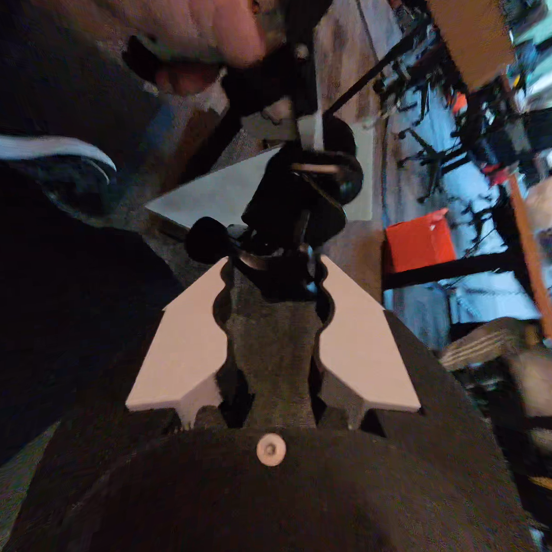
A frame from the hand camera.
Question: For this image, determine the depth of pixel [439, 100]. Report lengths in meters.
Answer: I'd estimate 3.657 meters.

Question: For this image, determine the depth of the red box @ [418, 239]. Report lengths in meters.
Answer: I'd estimate 1.485 meters.

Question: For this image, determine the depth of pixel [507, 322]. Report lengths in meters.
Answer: I'd estimate 1.155 meters.

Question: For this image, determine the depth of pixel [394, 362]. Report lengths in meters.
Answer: I'd estimate 0.072 meters.

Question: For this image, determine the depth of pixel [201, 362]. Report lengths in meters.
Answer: I'd estimate 0.071 meters.

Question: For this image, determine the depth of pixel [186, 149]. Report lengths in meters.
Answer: I'd estimate 0.865 meters.

